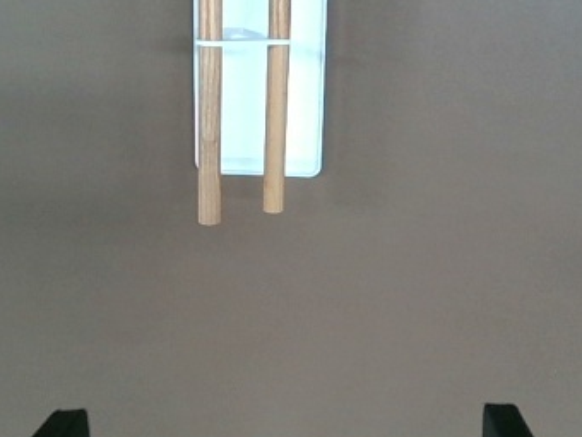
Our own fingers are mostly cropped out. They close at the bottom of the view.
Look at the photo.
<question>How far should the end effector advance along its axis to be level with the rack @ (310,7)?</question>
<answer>37.6 centimeters.</answer>
